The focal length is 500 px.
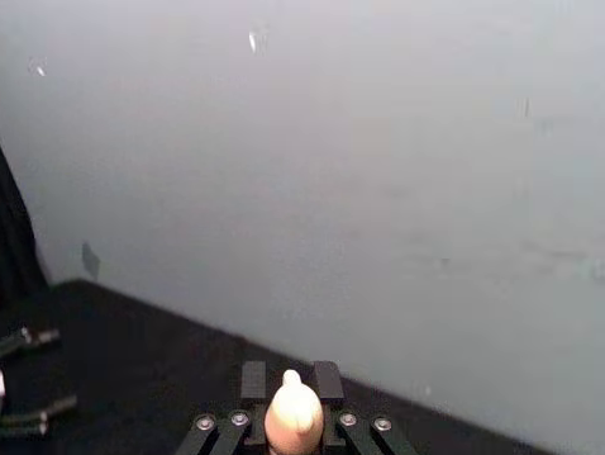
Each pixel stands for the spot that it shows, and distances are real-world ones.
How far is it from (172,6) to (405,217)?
31.5 centimetres

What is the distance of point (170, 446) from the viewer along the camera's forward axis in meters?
0.48

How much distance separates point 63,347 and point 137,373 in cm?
15.6

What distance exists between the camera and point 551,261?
372 mm

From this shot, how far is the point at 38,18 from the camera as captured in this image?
0.65 metres

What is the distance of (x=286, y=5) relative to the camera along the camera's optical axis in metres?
0.42

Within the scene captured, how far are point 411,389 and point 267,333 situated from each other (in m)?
0.19

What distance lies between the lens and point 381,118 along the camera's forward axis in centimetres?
40.6

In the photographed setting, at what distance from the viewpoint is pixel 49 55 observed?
0.67 metres

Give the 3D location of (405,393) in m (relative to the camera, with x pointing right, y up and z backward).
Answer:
(0.103, -0.167, -0.513)

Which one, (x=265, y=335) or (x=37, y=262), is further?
(x=37, y=262)

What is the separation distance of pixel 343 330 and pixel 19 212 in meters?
0.73

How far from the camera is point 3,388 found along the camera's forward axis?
0.39m

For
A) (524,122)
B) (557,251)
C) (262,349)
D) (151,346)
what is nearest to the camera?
(524,122)

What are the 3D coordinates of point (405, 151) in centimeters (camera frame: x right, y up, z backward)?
(8.2, 6.1, -40.5)

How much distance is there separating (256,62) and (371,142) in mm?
135

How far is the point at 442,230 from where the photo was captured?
16.31 inches

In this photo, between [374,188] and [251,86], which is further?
[251,86]

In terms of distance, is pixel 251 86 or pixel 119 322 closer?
pixel 251 86

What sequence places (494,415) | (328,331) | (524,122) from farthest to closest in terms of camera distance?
(328,331) → (494,415) → (524,122)

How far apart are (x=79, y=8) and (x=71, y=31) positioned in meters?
0.04

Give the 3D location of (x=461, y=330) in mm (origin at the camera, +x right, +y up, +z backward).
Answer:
(137, -89, -443)

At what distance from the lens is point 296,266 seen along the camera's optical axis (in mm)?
537
